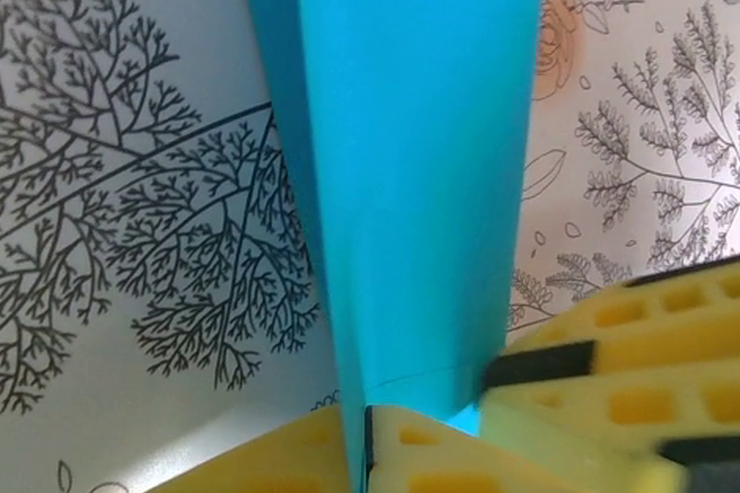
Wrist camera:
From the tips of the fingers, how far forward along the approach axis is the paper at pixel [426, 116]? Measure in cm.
About 3.8 centimetres

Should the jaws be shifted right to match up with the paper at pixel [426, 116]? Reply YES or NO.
YES

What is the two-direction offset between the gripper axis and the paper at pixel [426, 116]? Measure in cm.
Right: 1.1 centimetres and up: 3.9 centimetres

